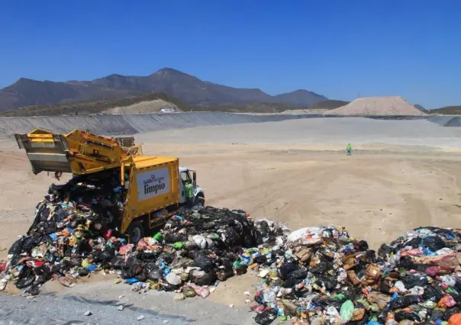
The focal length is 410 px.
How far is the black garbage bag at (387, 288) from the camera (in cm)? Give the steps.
Endpoints: (386, 279), (386, 294)
Real span ≈ 27.4 cm
Span in the image = 294 - 279 = 15 px
Depth = focal length × real span / span in the image = 410 × 27.4 / 15 = 748.9 cm
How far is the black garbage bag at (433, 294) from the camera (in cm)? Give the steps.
Endpoints: (424, 291), (443, 295)
Real span ≈ 35.4 cm
Span in the image = √((443 - 424)² + (295 - 291)²) = 19 px
Depth = focal length × real span / span in the image = 410 × 35.4 / 19 = 763.9 cm
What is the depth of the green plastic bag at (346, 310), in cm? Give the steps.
Endpoints: (349, 299), (343, 321)
Real span ≈ 39.5 cm
Span in the image = √((349 - 343)² + (321 - 299)²) = 23 px
Depth = focal length × real span / span in the image = 410 × 39.5 / 23 = 704.1 cm
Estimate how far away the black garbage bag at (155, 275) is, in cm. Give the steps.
Endpoints: (147, 275), (162, 275)
Real span ≈ 31.9 cm
Span in the image = 162 - 147 = 15 px
Depth = focal length × real span / span in the image = 410 × 31.9 / 15 = 871.9 cm
